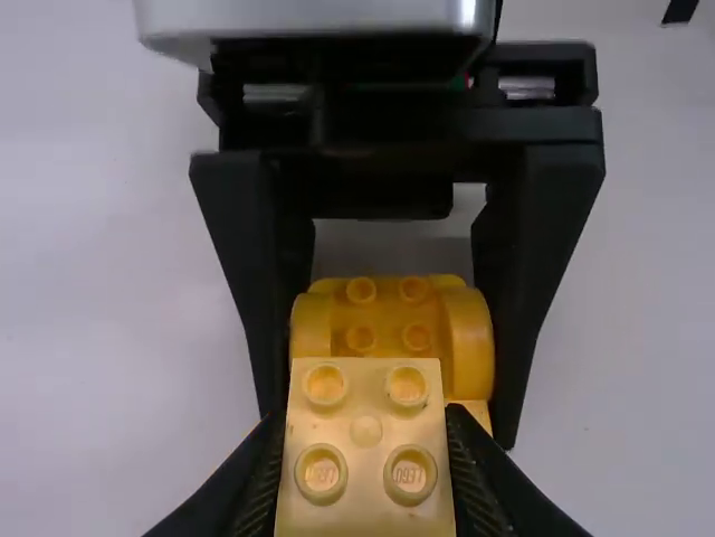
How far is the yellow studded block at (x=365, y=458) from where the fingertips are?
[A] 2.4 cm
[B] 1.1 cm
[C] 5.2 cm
B
